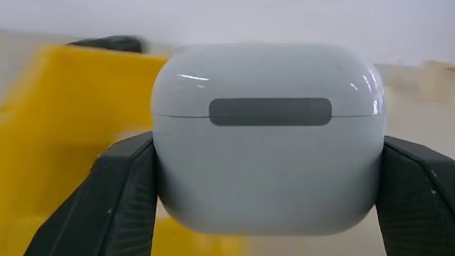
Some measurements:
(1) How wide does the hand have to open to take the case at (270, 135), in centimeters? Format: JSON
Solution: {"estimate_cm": 5.0}
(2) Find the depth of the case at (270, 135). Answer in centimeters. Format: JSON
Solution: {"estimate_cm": 8.6}
